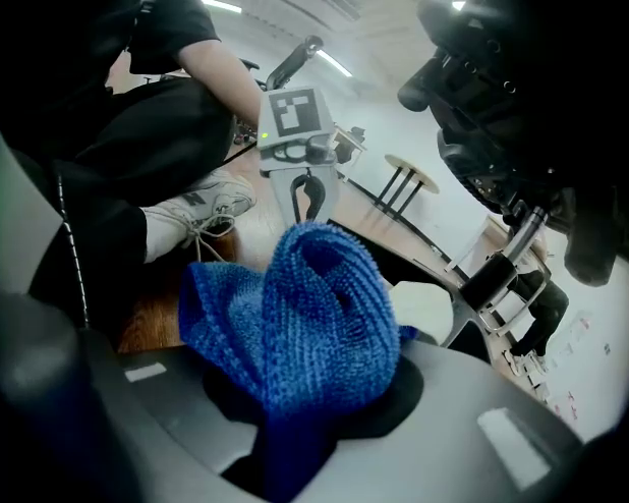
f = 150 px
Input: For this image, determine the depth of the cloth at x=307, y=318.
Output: ~46 mm
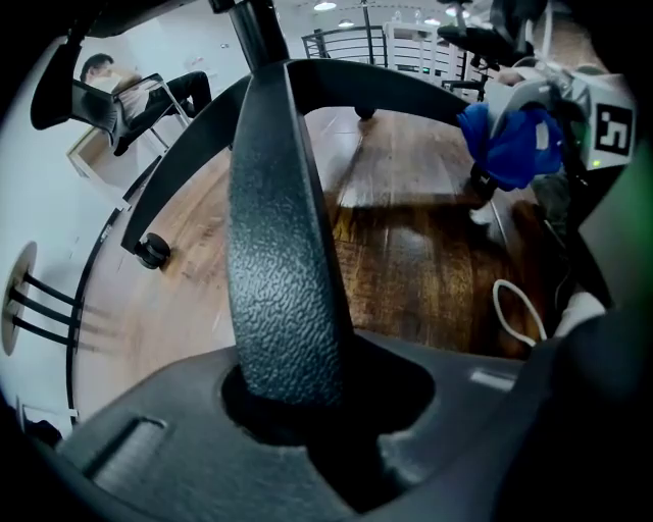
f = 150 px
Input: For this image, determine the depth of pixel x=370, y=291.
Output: ~139 mm
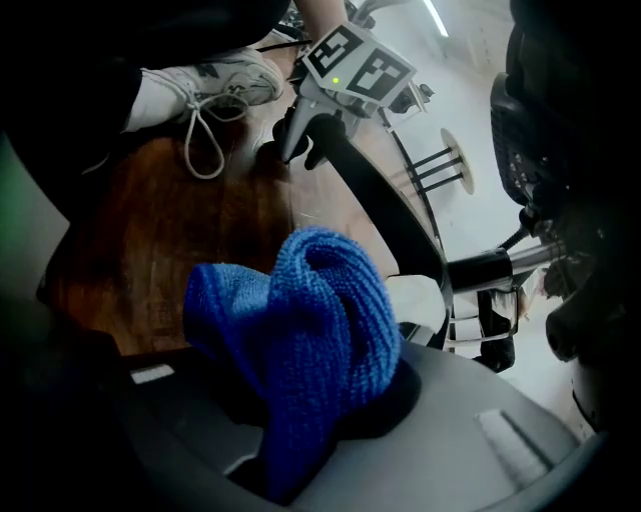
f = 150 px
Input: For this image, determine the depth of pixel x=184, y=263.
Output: ~120 mm
